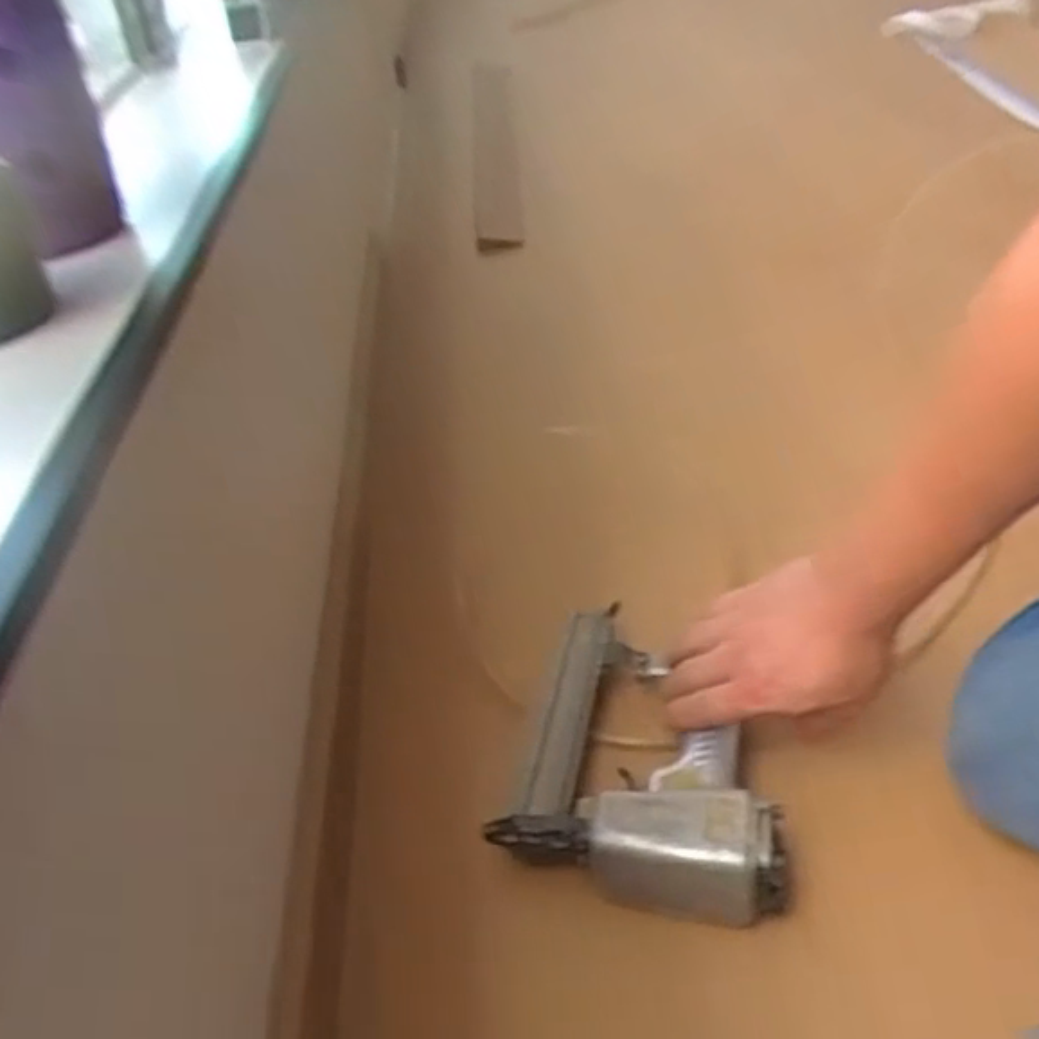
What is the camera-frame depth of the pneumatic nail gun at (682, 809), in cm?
66.5
